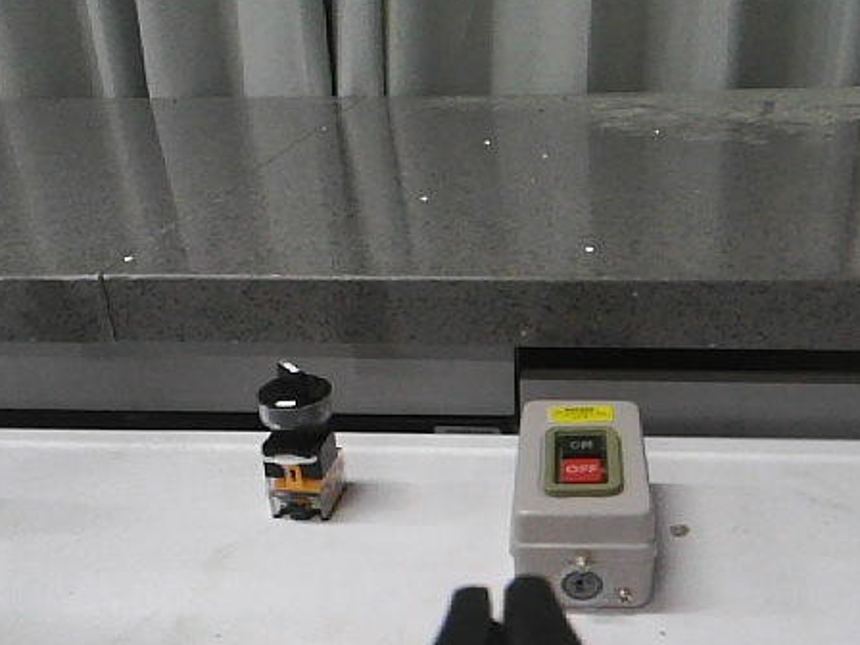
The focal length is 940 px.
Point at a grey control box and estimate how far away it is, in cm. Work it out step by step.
Location: (582, 503)
Edges: (513, 504), (651, 504)
Apparent size = 651 - 513 = 138 px
Actual size ≈ 5.5 cm
Distance from the camera = focal length × actual size / apparent size = 940 × 5.5 / 138 = 37.5 cm
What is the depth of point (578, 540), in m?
0.38
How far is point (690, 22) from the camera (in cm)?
104.9
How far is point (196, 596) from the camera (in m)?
0.41
